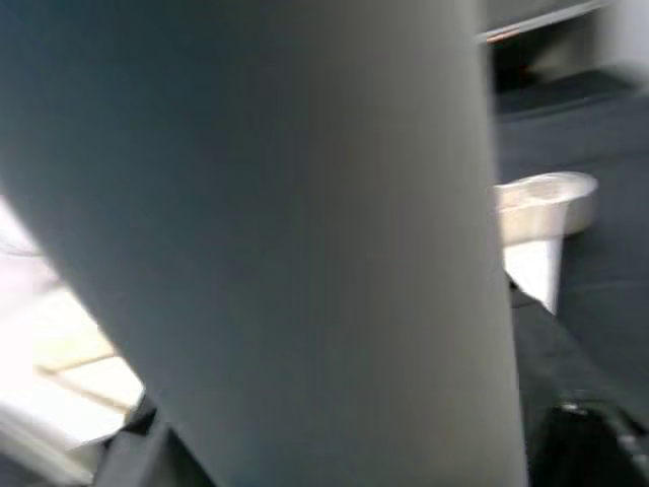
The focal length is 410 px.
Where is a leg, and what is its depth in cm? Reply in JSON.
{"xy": [285, 244], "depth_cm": 3.8}
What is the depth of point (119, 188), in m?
0.035
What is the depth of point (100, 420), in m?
0.287
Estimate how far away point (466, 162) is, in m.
0.040
